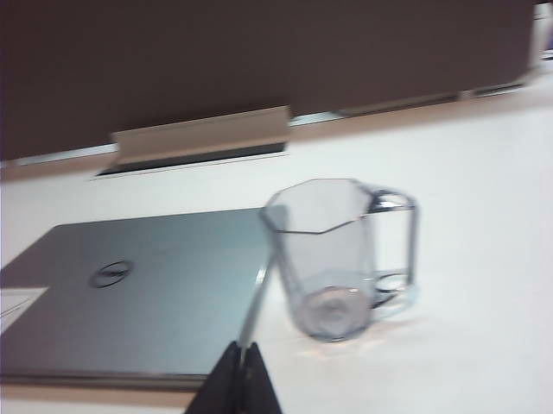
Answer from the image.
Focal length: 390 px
**Question:** What's the forward offset of the laptop from the fingertips along the tool axis?
**Answer:** Around 19.3cm.

**Question:** Is the laptop sitting left or right of the fingertips?
**Answer:** Left.

